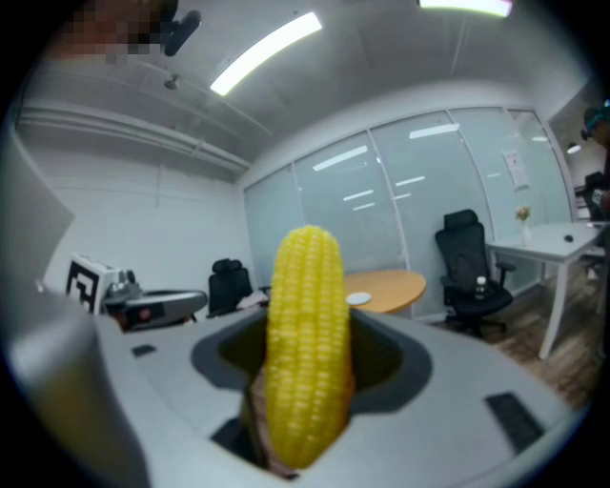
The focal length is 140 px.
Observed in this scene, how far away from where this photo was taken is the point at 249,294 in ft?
6.781

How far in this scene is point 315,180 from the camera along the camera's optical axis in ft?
5.796

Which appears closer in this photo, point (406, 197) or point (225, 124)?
point (406, 197)

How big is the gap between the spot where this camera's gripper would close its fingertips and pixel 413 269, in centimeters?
162.4

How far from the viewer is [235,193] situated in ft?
8.226

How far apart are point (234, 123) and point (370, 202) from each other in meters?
2.838

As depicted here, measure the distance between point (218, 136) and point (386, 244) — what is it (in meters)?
3.492

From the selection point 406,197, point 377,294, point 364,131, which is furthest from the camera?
point 364,131

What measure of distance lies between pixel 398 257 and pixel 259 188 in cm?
222.5

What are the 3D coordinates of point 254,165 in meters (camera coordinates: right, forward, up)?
(-0.931, 2.291, 1.331)

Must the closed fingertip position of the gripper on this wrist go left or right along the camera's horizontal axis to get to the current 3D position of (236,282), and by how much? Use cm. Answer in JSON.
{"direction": "left", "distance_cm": 106.3}

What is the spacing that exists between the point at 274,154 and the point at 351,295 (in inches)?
89.21

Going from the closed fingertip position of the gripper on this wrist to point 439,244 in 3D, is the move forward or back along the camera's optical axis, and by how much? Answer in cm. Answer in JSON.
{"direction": "forward", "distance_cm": 97.6}

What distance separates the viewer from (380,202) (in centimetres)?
142.7

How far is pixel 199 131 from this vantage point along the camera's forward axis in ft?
6.287

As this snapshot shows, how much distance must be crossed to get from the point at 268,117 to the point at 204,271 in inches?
112.10

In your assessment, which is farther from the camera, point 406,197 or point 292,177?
point 292,177

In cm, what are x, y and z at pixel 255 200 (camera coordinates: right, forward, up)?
(-86.7, 228.6, 67.0)

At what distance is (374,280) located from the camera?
3.618 ft

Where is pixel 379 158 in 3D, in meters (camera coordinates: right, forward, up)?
(0.812, 1.391, 0.922)

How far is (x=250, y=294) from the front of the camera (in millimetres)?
2079

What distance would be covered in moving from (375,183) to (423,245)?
2.736 feet

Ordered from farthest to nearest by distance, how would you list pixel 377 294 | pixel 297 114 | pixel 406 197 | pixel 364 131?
1. pixel 297 114
2. pixel 364 131
3. pixel 406 197
4. pixel 377 294

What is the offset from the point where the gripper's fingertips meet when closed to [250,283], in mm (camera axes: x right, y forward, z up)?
(-909, 2046, -635)

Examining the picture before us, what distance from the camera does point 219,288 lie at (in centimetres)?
167.0

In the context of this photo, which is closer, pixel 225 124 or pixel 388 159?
pixel 388 159

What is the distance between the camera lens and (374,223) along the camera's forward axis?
57.92 inches
